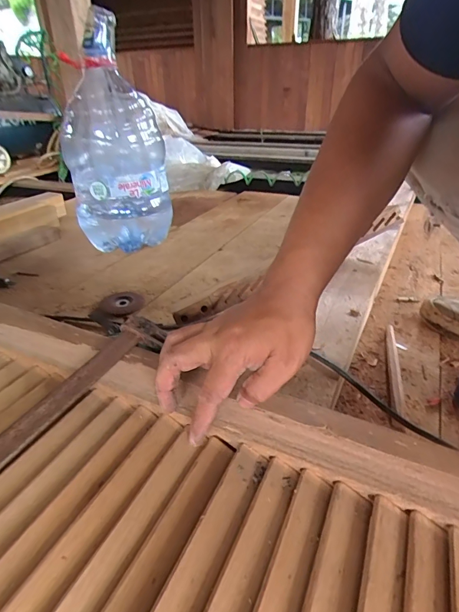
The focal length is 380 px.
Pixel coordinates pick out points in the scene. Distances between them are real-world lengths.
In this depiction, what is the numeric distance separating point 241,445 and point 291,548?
8.4cm

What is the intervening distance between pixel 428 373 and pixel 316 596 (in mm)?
434

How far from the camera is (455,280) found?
2.733 ft

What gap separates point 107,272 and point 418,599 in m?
0.828

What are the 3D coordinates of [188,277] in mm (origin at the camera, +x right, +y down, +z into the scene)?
(-94, -65, 865)

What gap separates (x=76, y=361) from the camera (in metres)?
0.384

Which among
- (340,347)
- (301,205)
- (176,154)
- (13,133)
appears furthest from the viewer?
(13,133)

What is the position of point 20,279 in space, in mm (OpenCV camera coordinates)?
(-482, -61, 870)

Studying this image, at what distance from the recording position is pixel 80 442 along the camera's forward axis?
0.314 m

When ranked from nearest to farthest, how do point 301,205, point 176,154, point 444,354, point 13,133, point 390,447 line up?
point 390,447 → point 301,205 → point 444,354 → point 176,154 → point 13,133

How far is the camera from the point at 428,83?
0.350 metres

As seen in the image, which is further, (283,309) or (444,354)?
(444,354)

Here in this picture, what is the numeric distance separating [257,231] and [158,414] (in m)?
0.884

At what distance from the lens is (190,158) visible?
1.731 m

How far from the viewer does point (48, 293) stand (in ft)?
2.686

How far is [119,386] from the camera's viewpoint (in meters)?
0.358

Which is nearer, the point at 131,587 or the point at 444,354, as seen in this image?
the point at 131,587

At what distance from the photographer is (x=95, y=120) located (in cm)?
85.8

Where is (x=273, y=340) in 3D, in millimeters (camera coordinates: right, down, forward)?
(34, 27, 301)

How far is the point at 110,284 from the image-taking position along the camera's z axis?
0.838 m

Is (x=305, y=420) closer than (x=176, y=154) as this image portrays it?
Yes

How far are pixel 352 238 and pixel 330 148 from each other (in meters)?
0.087

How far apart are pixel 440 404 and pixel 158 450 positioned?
403 millimetres
